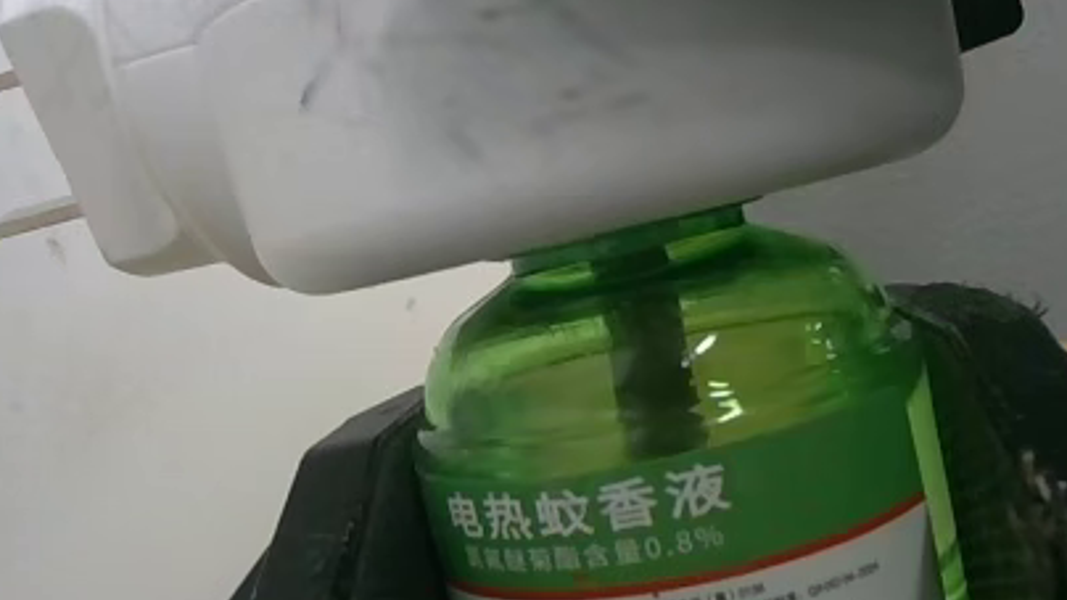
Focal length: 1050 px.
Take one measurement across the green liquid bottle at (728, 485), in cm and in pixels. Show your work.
Physical size ≈ 3.8 cm
Edges: (438, 549), (936, 441)
Apparent size = √((936 − 438)² + (549 − 441)²) = 510 px
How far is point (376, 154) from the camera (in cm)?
6.4
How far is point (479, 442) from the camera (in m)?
0.08
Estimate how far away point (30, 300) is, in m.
0.22
